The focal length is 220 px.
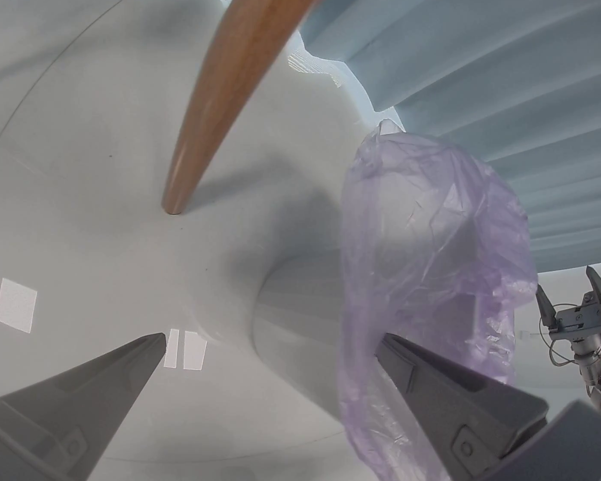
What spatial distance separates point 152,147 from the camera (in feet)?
0.700

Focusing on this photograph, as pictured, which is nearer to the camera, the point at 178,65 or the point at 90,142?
the point at 90,142

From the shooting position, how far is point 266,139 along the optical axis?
31.8 cm

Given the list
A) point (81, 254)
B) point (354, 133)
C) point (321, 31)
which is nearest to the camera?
point (81, 254)

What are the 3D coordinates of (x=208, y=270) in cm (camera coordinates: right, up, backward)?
(-10.7, -3.6, -24.5)

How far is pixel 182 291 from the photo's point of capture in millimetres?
222

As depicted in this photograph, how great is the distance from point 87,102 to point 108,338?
0.278 metres

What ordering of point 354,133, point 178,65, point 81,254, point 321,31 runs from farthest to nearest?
point 354,133, point 321,31, point 178,65, point 81,254

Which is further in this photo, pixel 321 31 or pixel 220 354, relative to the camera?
pixel 321 31

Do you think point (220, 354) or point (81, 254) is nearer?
point (81, 254)

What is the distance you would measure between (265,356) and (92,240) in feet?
0.788

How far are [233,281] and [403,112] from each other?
63.4 cm

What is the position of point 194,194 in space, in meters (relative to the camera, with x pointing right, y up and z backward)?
(-0.127, 0.055, -0.243)

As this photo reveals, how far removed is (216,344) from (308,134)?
1.187 ft

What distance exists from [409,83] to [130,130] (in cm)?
54.3

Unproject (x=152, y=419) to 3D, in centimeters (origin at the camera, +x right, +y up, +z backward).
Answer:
(-15.5, -20.5, -17.2)

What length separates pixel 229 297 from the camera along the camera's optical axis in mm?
257

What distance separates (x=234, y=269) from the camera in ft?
0.875

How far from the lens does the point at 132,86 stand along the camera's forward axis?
194 millimetres

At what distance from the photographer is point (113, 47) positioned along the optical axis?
16.8cm

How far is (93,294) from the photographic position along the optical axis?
6.32 inches

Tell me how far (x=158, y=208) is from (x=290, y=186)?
0.639 feet

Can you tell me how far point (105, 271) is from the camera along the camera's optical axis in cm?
17.2
